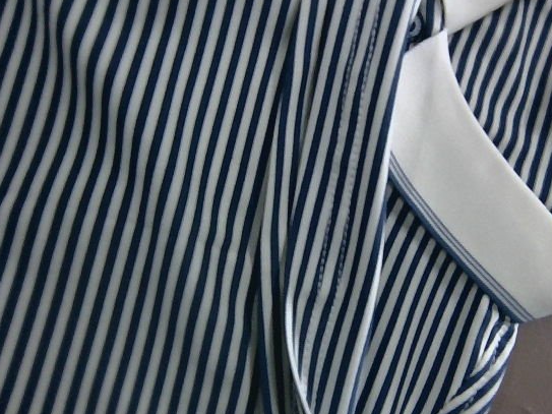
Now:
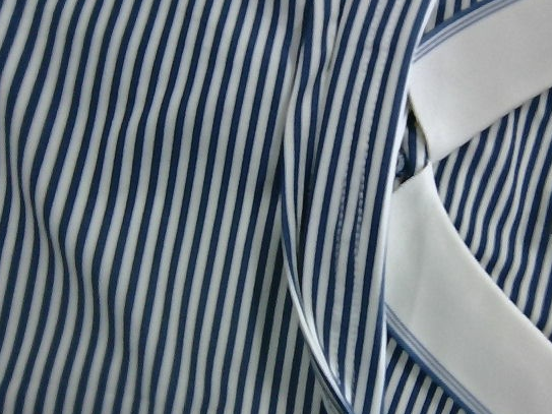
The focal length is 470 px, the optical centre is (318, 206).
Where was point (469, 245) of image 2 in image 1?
[477, 117]
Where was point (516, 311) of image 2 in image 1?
[519, 181]
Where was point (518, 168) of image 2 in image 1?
[525, 54]
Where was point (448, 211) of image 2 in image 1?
[459, 82]
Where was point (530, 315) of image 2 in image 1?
[531, 189]
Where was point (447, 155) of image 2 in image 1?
[462, 28]
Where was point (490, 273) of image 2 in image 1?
[496, 145]
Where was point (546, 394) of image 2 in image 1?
[545, 261]
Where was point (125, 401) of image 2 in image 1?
[126, 229]
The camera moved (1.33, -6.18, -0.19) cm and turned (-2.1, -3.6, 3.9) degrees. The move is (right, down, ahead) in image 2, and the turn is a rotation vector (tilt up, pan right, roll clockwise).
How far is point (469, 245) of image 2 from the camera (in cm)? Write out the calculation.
In image 1: (477, 117)
Lens distortion: small
Without the rotation = (477, 117) rotated by (2.1, 3.6, -3.9) degrees = (505, 85)
Parallax in y = 85 − 245 = -160 px
Pixels from centre = 85 − 206 = -121 px
Depth = (focal length × move down − pixels from centre × move ahead) ÷ parallax = (470 × (-6.18) − (-121) × (-0.19)) ÷ (-160) = (-2904.6 − 22.99) ÷ (-160) = -2927.59 ÷ (-160) = 18.3 cm
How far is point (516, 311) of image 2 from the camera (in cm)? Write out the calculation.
In image 1: (519, 181)
Lens distortion: small
Without the rotation = (519, 181) rotated by (2.1, 3.6, -3.9) degrees = (553, 148)
Parallax in y = 148 − 311 = -163 px
Pixels from centre = 148 − 206 = -58 px
Depth = (focal length × move down − pixels from centre × move ahead) ÷ parallax = (470 × (-6.18) − (-58) × (-0.19)) ÷ (-163) = (-2904.6 − 11.02) ÷ (-163) = -2915.62 ÷ (-163) = 17.9 cm
